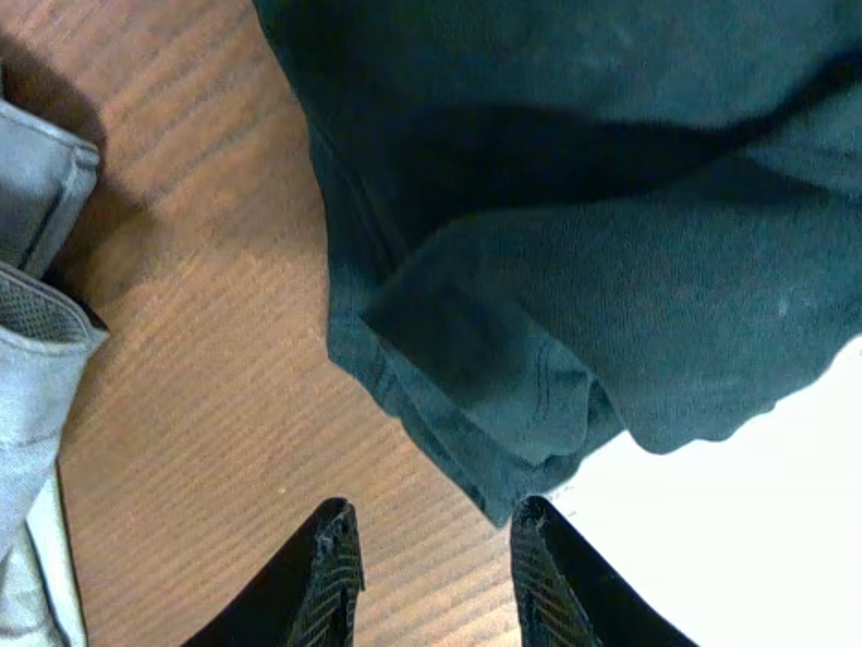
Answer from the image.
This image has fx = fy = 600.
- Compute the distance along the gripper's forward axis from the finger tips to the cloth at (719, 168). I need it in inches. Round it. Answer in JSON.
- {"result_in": 3}
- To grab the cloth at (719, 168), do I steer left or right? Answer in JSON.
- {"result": "right"}
